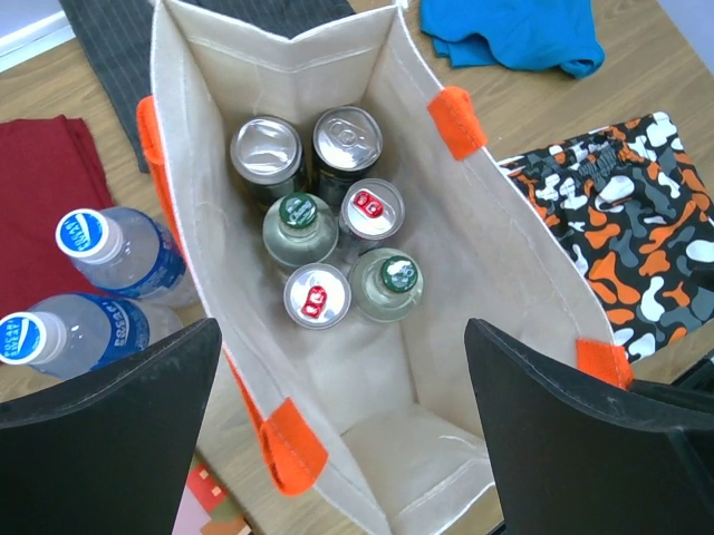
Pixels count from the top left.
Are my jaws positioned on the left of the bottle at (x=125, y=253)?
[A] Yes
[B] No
B
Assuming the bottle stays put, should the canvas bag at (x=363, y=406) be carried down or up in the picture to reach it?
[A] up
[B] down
A
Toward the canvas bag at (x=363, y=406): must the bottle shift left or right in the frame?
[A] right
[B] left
A
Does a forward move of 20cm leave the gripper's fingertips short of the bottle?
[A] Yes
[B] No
B
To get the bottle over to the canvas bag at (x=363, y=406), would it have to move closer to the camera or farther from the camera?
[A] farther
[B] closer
A
